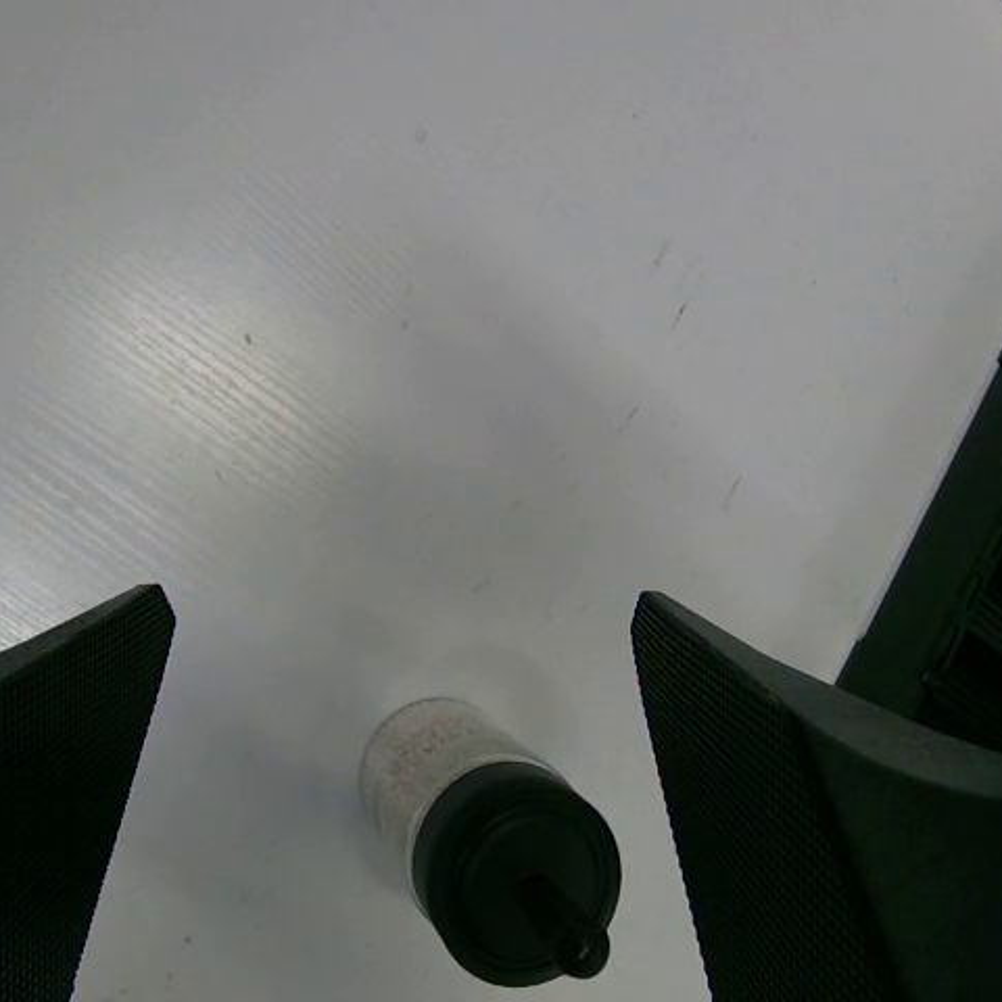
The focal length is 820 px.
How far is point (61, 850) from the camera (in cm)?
10.8
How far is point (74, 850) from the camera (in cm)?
11.2
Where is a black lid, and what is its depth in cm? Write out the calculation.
Location: (518, 871)
Endpoints: (414, 874), (618, 874)
Apparent span = 618 - 414 = 204 px
True span ≈ 6.3 cm
Depth = focal length · true span / apparent span = 820 · 6.3 / 204 = 25.3 cm
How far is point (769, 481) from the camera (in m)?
0.39
